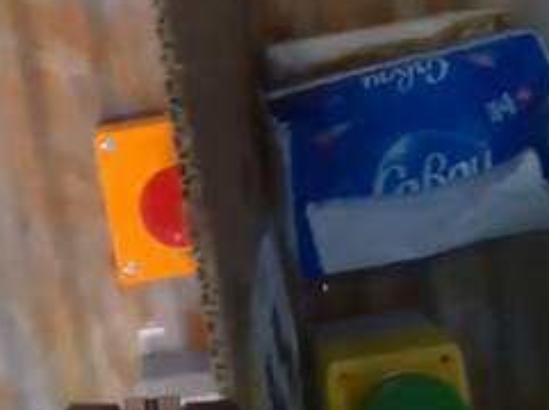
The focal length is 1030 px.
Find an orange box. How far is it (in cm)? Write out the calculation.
Pixel: (151, 253)
Edges: (131, 122), (157, 279)
Size in the image = √((157 - 131)² + (279 - 122)²) = 159 px
Real size ≈ 8.0 cm
Depth = focal length × real size / size in the image = 1030 × 8.0 / 159 = 51.8 cm
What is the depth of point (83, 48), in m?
0.563
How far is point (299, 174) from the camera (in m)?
0.498
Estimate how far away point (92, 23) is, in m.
0.561
